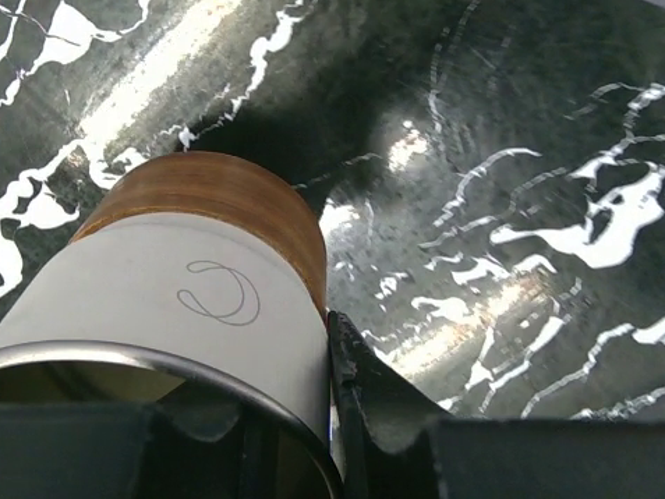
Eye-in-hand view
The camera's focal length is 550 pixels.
[INFO] the cream-brown cup at pixel (174, 289) z-depth (millimetres): 92
[INFO] distance between pixel (84, 137) and the cream-brown cup at pixel (174, 289) (millimetres): 110
[INFO] range offset pixel (176, 64) behind pixel (250, 234) (millimetres): 52
